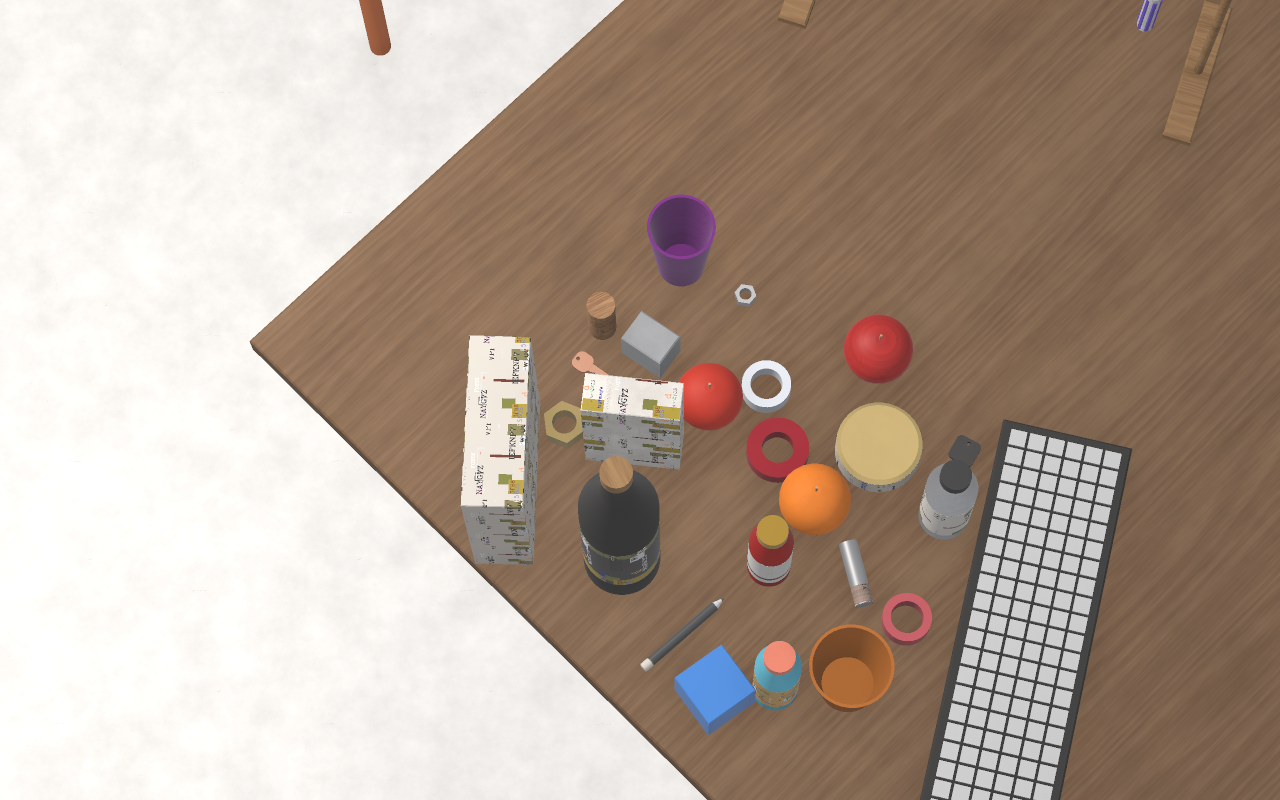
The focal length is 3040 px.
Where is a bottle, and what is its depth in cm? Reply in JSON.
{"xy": [948, 500], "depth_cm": 289.2}
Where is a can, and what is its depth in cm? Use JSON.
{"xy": [878, 447], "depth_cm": 299.3}
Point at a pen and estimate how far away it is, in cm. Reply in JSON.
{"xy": [680, 635], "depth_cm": 296.4}
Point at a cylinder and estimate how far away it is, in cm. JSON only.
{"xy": [601, 315], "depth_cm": 300.6}
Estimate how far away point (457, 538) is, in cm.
300.6
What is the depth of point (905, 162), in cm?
312.1
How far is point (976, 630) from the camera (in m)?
2.954
